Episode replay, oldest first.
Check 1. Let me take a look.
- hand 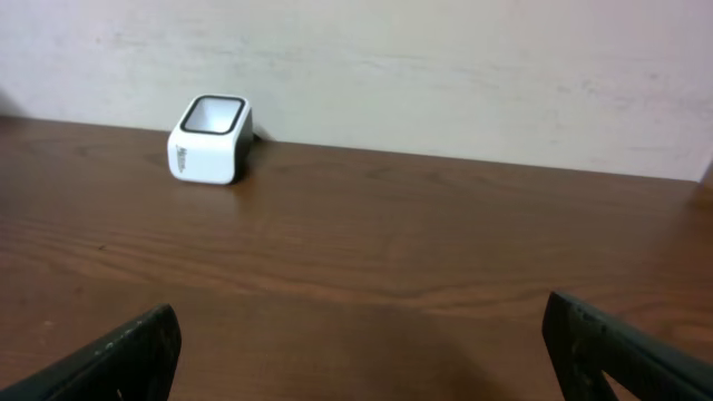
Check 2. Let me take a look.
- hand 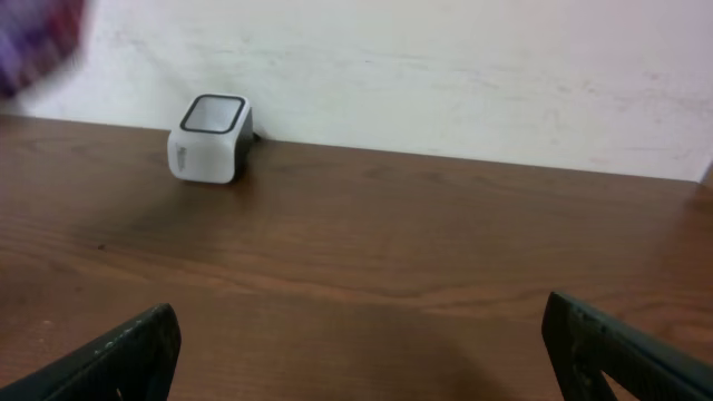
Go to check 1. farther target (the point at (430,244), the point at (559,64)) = The point at (559,64)
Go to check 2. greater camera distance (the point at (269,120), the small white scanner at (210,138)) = The point at (269,120)
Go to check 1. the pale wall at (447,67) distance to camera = 0.536 m
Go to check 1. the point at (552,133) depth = 0.574 m
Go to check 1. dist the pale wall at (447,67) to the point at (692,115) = 0.379 m
